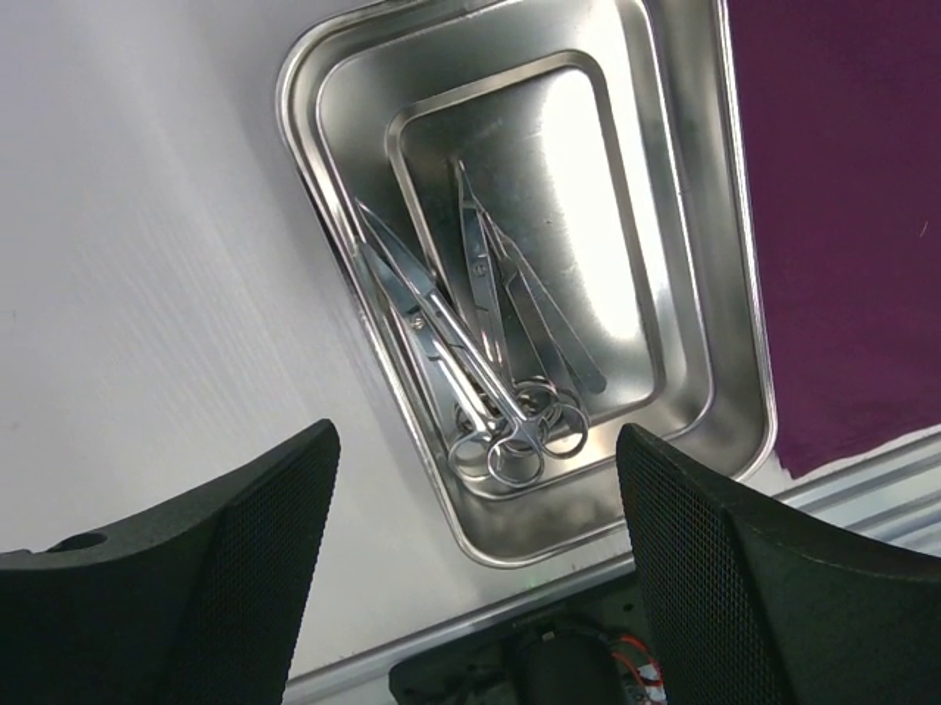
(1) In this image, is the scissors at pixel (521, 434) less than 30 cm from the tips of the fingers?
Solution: Yes
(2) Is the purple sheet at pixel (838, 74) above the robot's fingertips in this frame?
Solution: Yes
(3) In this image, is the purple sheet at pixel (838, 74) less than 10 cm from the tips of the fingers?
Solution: No
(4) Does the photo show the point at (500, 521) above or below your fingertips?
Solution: Below
